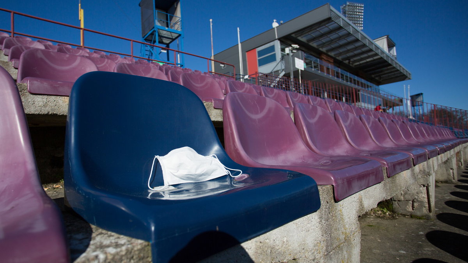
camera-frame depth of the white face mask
Roughly 0.737 m.

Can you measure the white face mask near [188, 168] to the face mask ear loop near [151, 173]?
Roughly 0.085 m.

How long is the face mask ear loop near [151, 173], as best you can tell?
Roughly 0.081 m.

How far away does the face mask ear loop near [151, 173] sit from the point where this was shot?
Roughly 0.725 m.

